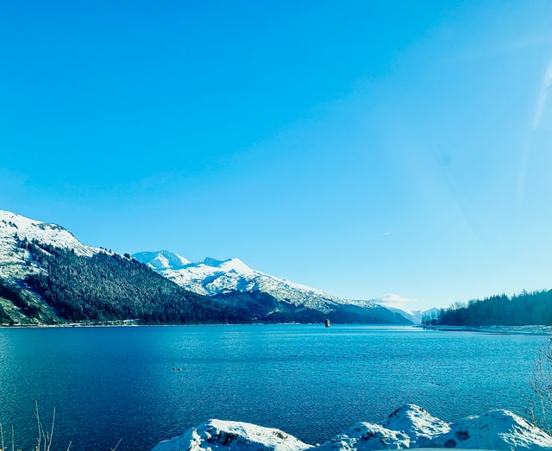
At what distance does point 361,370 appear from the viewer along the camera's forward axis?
7550 cm

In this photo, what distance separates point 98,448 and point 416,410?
26.3 metres

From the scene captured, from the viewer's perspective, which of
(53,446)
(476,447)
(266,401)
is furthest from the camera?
(266,401)

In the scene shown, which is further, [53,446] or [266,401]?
[266,401]

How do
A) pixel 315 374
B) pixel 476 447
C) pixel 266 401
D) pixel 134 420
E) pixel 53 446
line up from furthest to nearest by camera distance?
1. pixel 315 374
2. pixel 266 401
3. pixel 134 420
4. pixel 53 446
5. pixel 476 447

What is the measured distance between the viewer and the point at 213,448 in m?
18.5

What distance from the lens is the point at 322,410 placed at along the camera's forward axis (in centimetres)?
4434

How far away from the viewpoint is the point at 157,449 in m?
19.8

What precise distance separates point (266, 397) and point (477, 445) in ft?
130

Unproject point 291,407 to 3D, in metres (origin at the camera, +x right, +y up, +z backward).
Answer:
(1.70, -20.54, -45.94)

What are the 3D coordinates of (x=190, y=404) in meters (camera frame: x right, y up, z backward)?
(-10.13, -21.17, -48.03)

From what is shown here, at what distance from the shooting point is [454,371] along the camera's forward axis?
7338cm

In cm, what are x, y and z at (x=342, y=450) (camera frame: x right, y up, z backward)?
(289, -975, -1762)

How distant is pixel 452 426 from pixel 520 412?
29.7 m

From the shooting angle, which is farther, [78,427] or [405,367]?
[405,367]

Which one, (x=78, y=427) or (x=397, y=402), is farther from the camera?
(x=397, y=402)

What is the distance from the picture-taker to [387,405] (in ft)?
152

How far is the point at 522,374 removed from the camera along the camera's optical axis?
68.0 m

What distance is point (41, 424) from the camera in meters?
39.9

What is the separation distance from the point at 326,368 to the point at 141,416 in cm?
4353

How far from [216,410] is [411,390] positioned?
2720 cm

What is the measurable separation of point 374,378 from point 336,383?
7782 millimetres

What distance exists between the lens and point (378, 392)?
177 feet
